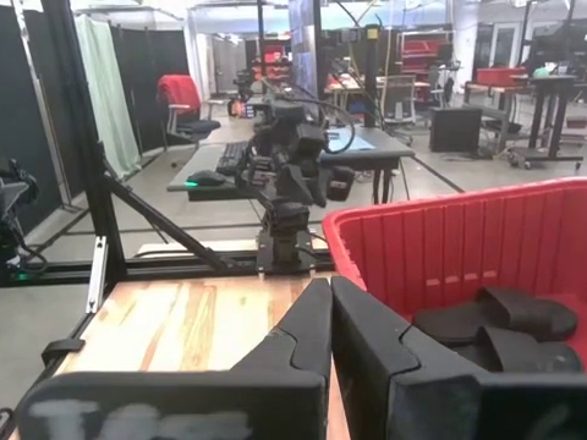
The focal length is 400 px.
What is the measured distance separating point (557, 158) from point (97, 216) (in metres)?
5.01

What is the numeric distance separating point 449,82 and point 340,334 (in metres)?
5.37

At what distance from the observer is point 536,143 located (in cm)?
475.7

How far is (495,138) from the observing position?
5022 mm

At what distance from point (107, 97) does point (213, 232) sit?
1.90 metres

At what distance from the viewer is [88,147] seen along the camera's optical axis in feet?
2.37

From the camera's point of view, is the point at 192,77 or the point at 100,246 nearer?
the point at 100,246

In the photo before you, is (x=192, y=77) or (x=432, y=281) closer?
(x=432, y=281)

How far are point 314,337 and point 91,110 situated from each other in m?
0.77

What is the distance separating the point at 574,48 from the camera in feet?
14.71

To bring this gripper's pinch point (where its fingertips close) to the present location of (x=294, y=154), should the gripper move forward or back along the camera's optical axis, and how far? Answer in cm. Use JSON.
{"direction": "forward", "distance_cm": 55.7}

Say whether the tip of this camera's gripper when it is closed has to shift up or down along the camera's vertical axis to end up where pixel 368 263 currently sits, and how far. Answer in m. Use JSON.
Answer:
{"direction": "down", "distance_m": 0.049}

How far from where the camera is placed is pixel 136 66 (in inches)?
176.21

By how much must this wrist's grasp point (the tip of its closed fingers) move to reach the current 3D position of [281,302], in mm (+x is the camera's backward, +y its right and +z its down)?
(-640, -32, 136)

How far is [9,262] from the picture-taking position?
2.748 ft

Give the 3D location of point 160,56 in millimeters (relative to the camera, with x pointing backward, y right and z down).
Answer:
(-4488, -1497, -1841)

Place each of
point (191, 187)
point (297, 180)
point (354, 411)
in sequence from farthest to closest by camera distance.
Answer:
point (191, 187)
point (297, 180)
point (354, 411)

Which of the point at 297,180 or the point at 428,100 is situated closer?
the point at 297,180

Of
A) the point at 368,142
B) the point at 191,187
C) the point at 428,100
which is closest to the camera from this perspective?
the point at 191,187

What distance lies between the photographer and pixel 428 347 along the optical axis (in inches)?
2.62

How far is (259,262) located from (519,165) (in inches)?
177.35

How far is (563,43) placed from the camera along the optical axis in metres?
4.44

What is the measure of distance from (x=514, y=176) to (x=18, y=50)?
4.68 meters

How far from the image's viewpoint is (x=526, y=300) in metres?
0.59

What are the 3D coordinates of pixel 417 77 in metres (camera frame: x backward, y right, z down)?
(-4.876, 1.519, -1.743)

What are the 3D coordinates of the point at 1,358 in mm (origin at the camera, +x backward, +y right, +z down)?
(-2020, -1501, 714)

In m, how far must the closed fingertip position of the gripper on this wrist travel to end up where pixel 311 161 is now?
0.57
